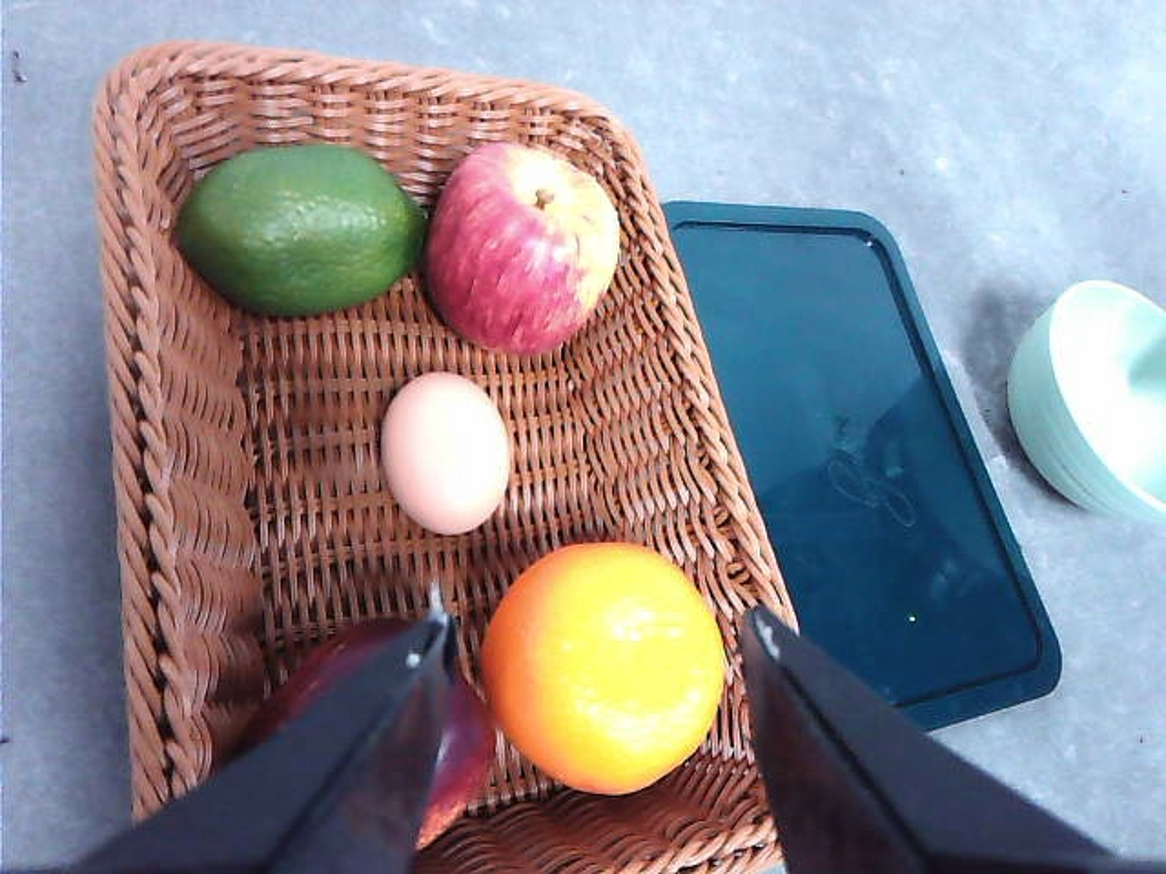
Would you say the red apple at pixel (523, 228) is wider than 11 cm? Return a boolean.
False
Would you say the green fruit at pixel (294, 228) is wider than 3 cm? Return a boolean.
True
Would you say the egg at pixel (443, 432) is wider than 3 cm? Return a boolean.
True
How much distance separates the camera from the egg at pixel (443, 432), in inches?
11.0 in, roughly.
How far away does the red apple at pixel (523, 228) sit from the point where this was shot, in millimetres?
286 mm from the camera.
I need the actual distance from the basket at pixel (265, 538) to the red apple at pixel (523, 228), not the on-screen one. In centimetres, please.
Roughly 13.7 cm in a straight line.
